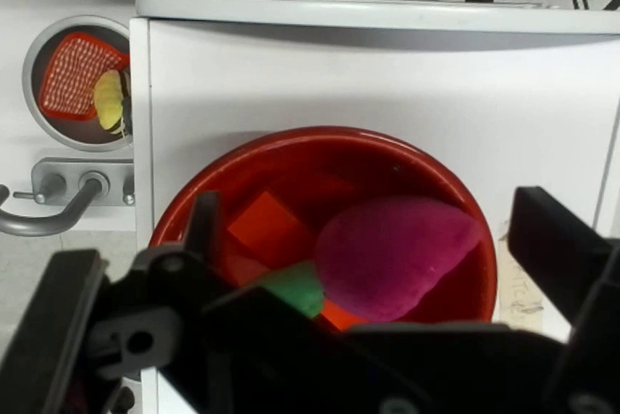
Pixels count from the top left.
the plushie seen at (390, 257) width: 66 millimeters
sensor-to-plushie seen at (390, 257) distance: 223 millimeters
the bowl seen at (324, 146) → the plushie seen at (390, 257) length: 55 millimeters
